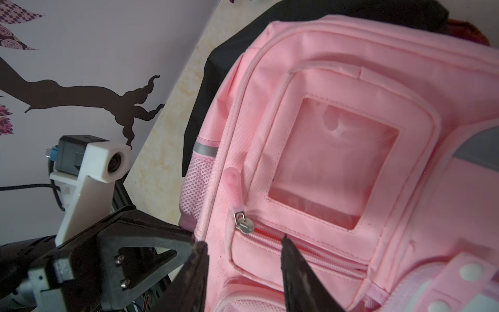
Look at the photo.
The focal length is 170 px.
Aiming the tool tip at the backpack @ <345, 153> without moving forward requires 3.0 in right and 1.0 in up.
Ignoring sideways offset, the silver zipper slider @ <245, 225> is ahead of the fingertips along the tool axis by 1.7 in.
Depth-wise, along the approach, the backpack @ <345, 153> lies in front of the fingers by 2.5 in.
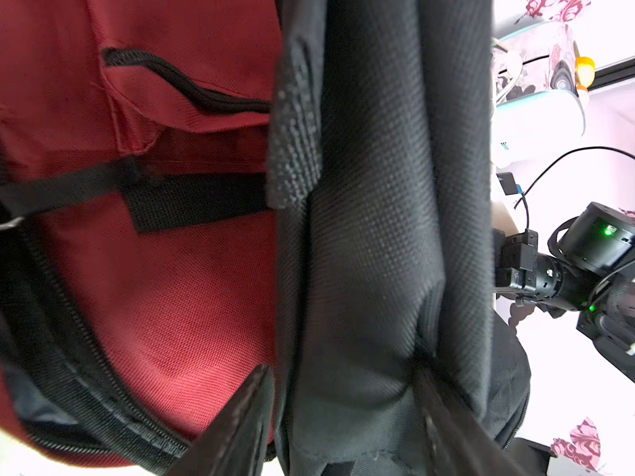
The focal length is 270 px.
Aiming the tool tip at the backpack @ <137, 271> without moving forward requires 3.5 in left and 0.8 in up.
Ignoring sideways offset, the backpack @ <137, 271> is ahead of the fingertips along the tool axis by 1.3 in.
